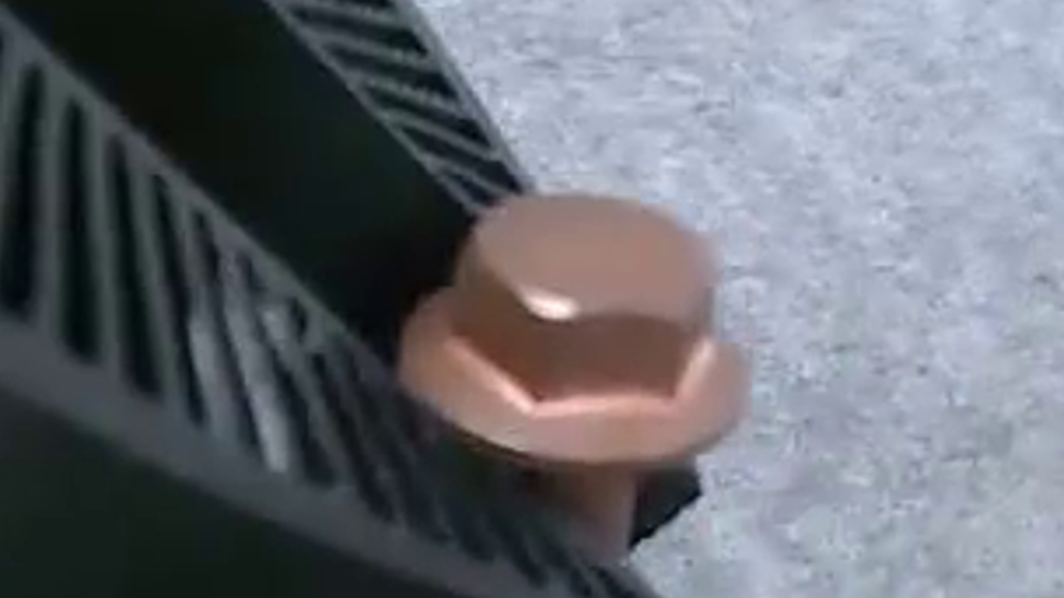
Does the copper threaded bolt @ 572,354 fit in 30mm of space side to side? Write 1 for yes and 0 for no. 1
